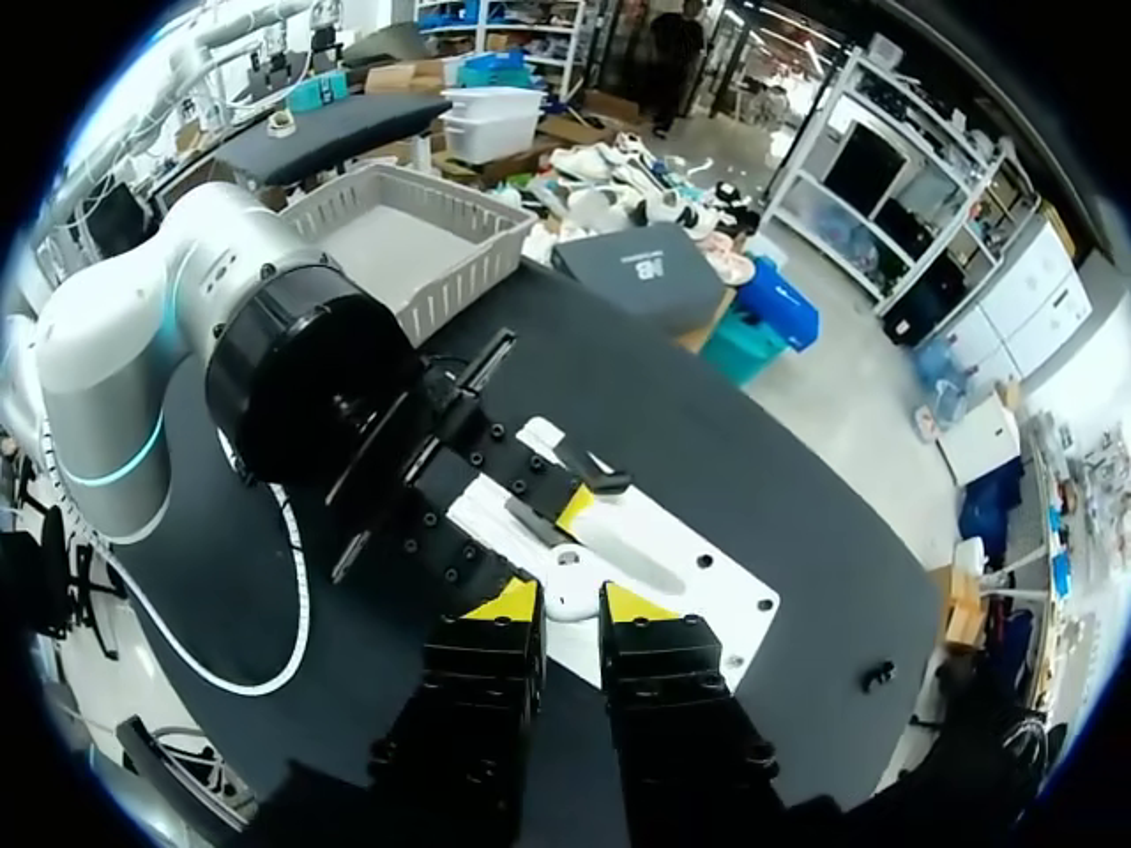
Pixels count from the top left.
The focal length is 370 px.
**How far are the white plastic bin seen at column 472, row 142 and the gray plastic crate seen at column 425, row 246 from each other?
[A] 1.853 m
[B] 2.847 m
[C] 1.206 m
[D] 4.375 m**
[C]

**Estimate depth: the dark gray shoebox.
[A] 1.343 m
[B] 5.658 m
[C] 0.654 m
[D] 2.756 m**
[C]

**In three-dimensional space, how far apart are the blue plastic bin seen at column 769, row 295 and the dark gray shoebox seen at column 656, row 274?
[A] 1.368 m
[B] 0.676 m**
[B]

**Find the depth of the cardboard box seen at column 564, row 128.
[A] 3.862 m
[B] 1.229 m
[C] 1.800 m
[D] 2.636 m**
[C]

